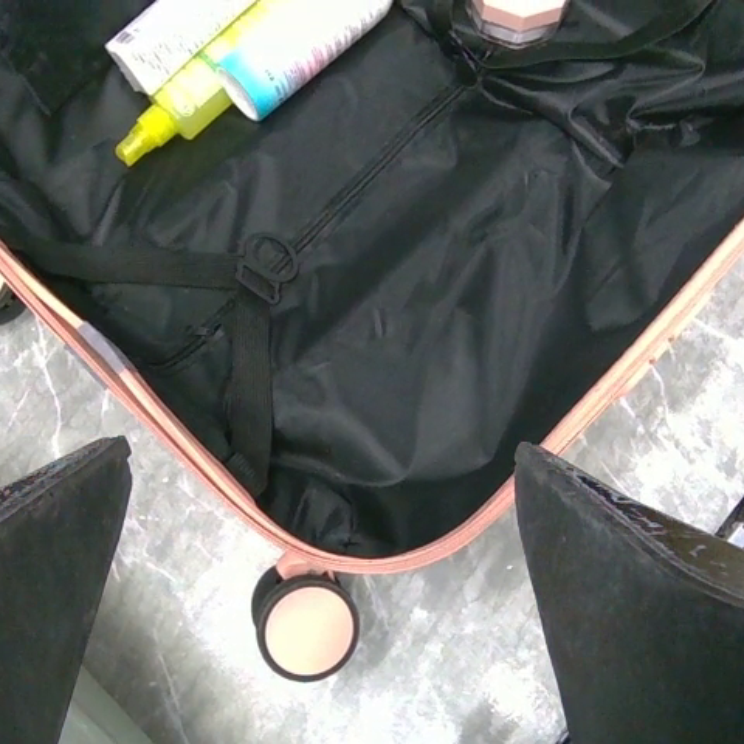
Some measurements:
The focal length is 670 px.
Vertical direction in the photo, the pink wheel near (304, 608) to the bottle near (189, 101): up.
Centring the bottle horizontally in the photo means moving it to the right.
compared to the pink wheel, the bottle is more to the left in this shot.
